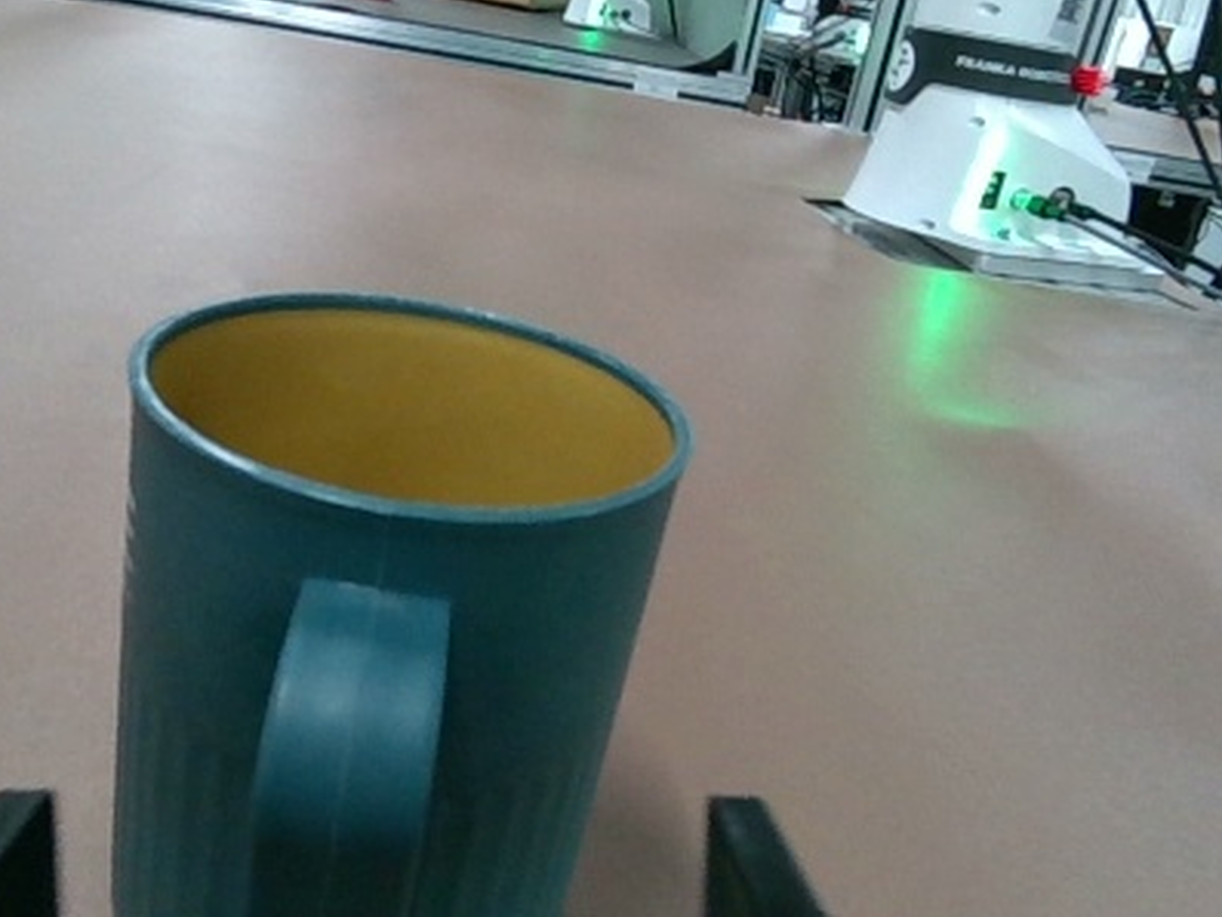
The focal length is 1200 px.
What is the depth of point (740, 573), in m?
0.332
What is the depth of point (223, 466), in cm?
13.9
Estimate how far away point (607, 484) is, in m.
0.192
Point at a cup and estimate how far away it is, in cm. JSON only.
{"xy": [364, 524], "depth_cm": 13.4}
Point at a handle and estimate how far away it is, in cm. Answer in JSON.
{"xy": [364, 663], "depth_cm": 12.4}
